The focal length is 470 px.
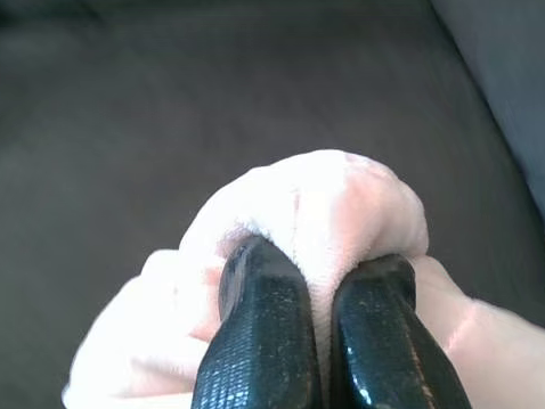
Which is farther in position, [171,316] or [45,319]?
[45,319]

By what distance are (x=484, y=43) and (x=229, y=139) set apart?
238 millimetres

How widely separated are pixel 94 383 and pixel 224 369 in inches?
2.41

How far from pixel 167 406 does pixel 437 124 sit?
1.061ft

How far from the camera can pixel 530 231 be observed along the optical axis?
0.970 feet

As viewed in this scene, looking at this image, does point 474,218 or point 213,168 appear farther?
point 213,168

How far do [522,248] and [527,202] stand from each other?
0.04 metres

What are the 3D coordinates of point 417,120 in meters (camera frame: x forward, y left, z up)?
(0.368, -0.116, 0.067)

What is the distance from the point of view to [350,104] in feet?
1.27

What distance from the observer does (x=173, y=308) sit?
10.7cm

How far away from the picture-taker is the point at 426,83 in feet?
1.32

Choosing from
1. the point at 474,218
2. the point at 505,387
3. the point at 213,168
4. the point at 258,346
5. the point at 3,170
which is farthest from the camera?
the point at 3,170

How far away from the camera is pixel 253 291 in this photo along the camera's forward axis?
0.07 m

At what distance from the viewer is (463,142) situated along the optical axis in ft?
1.15

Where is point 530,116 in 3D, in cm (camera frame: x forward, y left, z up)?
(32.8, -18.4, 6.3)

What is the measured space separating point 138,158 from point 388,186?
0.32 metres

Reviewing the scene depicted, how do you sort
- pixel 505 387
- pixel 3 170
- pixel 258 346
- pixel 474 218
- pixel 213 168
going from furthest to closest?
pixel 3 170
pixel 213 168
pixel 474 218
pixel 505 387
pixel 258 346

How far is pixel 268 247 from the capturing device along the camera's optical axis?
84 mm

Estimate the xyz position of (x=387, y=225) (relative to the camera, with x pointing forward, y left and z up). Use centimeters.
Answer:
(8.6, -2.2, -0.4)

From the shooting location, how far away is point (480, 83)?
395mm

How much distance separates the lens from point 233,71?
1.480ft

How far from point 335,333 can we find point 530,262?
26.9 centimetres
